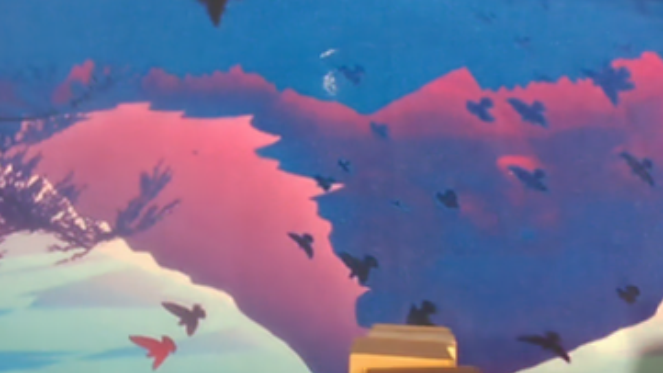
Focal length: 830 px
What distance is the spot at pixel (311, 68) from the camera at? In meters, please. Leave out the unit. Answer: 0.358
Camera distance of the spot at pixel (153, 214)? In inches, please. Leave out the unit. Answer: 14.1
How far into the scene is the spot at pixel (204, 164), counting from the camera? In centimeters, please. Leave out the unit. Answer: 35.8
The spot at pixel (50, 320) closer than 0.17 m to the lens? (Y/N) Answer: N.
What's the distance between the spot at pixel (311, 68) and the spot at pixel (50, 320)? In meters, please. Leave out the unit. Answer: 0.158
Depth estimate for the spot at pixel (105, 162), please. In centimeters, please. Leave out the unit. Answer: 35.9
